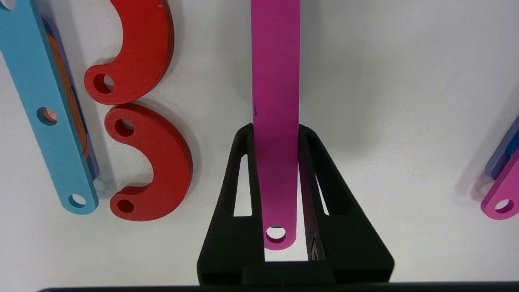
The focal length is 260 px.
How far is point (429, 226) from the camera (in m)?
0.164
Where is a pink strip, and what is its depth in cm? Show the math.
Location: (275, 122)
Edges: (253, 127), (298, 127)
Apparent size = 298 - 253 = 45 px
Actual size ≈ 1.9 cm
Depth = focal length · actual size / apparent size = 260 · 1.9 / 45 = 11.0 cm
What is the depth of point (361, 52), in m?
0.123
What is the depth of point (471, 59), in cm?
12.3
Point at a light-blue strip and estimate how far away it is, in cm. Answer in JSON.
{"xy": [53, 122], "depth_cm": 13.1}
